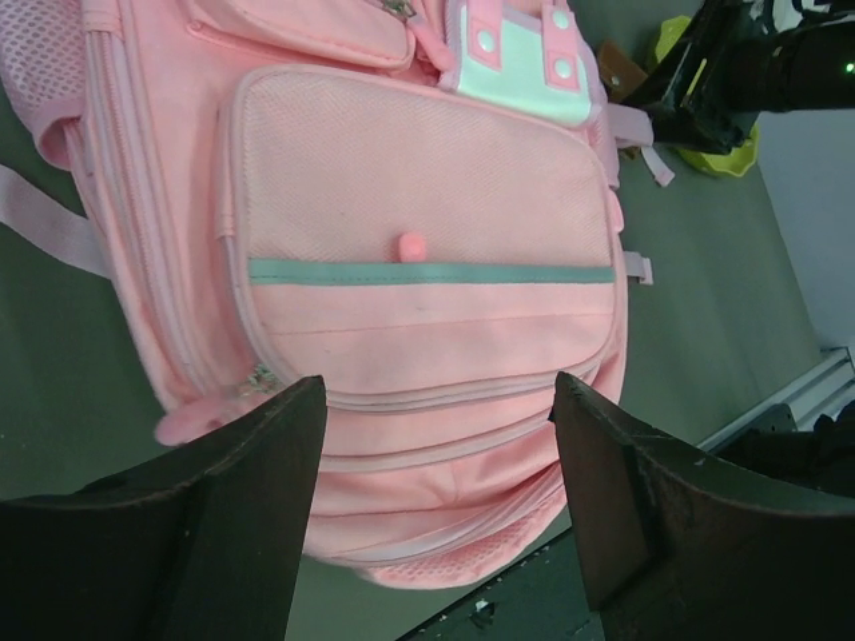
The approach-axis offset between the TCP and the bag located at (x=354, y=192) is 10 centimetres.
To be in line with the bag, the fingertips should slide 4 centimetres to the left.
